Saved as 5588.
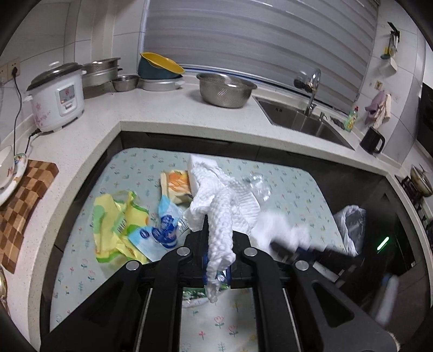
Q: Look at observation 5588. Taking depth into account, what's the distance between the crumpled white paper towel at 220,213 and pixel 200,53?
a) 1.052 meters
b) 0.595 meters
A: a
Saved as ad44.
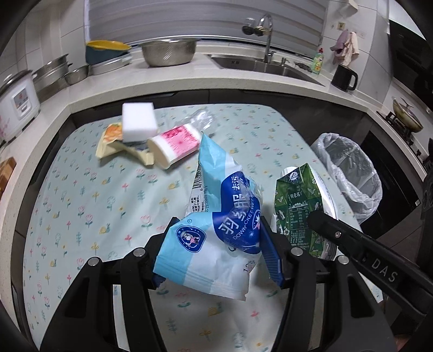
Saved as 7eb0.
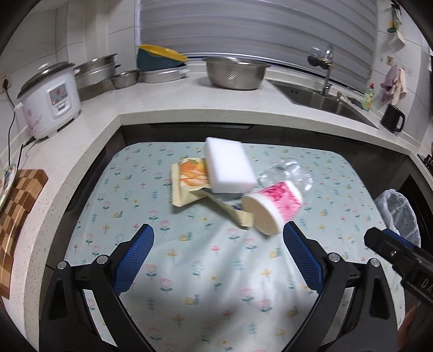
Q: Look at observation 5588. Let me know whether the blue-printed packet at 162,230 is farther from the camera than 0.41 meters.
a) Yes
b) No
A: b
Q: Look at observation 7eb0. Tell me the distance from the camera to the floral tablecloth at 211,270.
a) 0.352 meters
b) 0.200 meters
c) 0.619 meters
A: b
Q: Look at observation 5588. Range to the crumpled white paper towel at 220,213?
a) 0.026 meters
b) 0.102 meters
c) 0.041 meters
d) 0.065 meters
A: b
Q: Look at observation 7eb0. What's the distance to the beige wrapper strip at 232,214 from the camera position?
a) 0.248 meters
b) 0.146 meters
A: a
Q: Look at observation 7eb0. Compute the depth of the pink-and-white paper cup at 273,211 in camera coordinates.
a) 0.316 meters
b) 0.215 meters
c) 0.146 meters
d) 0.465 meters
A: b
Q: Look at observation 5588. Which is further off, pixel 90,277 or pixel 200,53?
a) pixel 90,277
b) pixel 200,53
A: b
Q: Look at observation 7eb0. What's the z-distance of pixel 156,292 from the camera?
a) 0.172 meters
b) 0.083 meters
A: a
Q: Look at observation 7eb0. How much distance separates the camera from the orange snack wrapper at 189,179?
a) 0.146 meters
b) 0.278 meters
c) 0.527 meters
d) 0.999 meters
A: b
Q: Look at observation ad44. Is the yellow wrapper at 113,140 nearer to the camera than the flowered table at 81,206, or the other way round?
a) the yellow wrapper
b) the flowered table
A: b
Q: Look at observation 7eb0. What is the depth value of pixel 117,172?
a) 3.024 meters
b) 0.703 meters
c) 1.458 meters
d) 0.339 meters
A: d
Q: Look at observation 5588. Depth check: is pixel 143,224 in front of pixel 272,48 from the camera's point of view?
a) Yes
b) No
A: a
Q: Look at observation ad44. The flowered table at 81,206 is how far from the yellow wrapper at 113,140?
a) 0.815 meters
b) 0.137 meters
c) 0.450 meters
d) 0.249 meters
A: b
